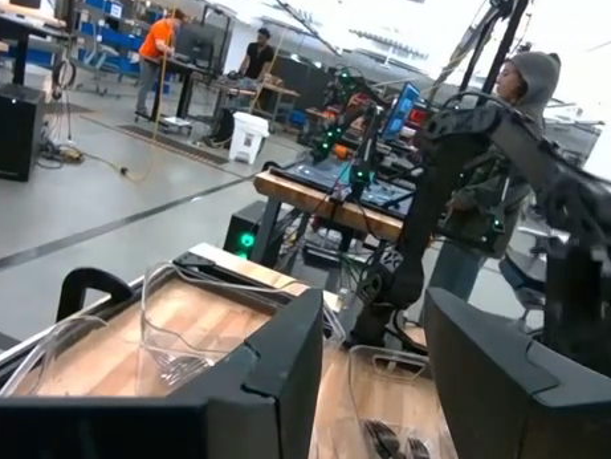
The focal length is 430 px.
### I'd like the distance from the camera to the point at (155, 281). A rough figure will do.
The camera is 74 centimetres from the point at (155, 281).

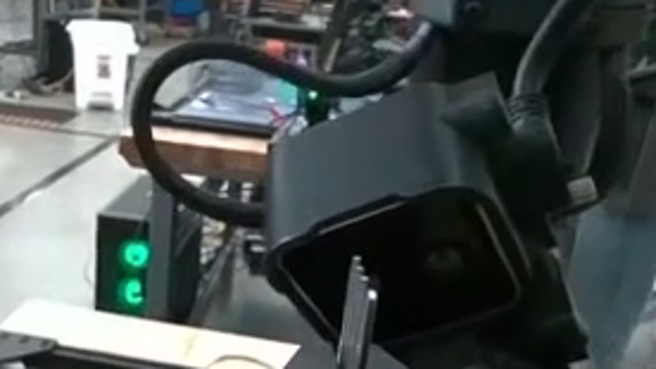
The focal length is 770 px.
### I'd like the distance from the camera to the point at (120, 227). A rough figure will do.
The camera is 212 centimetres from the point at (120, 227).

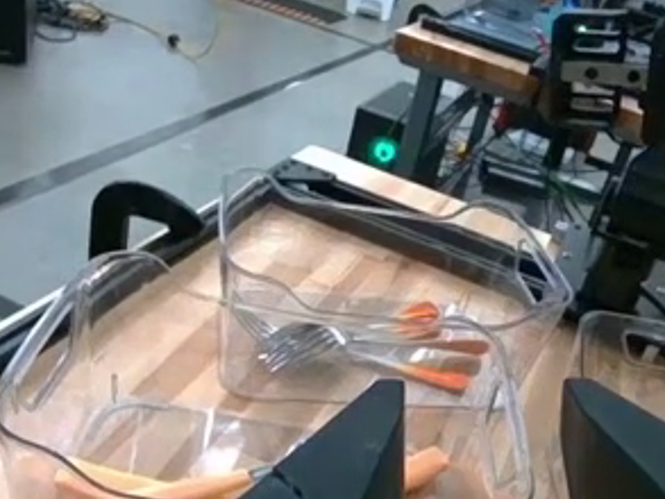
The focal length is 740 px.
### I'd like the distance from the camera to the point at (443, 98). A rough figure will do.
The camera is 197 centimetres from the point at (443, 98).

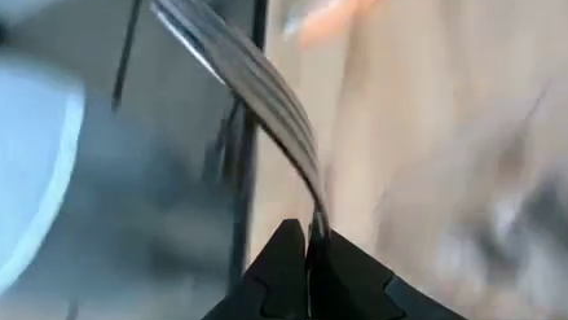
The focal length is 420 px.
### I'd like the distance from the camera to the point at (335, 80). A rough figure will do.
The camera is 45 centimetres from the point at (335, 80).

